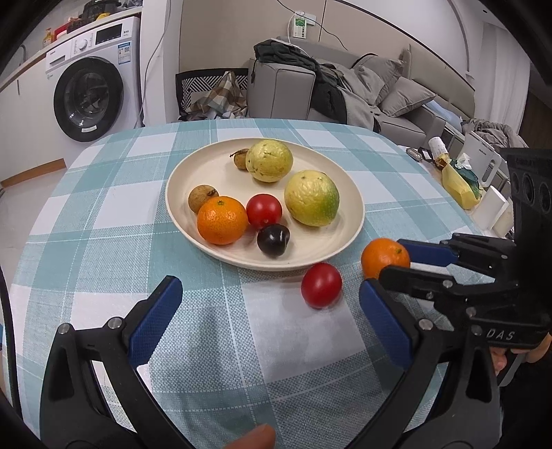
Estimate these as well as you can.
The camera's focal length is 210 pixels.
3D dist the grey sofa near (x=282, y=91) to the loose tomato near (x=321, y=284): 87.9 centimetres
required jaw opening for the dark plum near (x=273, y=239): 2.4 centimetres
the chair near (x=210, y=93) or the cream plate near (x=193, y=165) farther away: the chair
